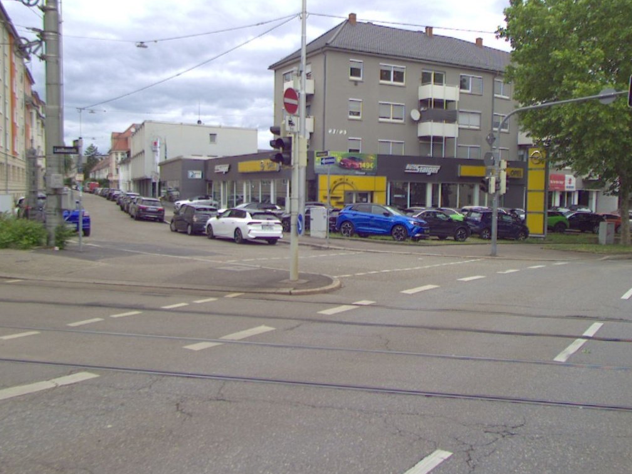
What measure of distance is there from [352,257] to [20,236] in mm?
9962

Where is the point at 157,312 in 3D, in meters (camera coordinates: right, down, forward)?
(-2.30, 1.05, 8.99)

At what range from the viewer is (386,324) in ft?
28.5

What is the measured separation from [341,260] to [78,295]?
933 cm

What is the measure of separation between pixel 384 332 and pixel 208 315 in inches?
100

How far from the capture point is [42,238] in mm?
16795

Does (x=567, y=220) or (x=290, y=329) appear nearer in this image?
(x=290, y=329)

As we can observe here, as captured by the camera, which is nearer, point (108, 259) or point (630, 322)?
point (630, 322)

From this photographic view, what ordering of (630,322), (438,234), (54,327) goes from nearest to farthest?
1. (54,327)
2. (630,322)
3. (438,234)

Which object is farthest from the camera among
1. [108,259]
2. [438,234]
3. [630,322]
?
[438,234]

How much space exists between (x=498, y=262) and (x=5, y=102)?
50.3 meters

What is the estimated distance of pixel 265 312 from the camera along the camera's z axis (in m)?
9.21

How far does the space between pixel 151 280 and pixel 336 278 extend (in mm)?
3653

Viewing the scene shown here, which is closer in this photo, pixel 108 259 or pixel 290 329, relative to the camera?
pixel 290 329

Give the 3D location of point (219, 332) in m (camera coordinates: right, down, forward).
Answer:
(-1.21, 1.15, 7.75)

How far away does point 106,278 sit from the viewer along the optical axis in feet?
39.3

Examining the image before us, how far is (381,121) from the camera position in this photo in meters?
48.0

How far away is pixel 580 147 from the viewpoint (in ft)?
102

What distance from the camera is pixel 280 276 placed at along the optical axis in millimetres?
12633

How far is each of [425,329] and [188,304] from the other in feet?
12.1

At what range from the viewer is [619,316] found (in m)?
9.60

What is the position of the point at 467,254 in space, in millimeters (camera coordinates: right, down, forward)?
(5644, 623, 23323)

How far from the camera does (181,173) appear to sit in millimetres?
56468
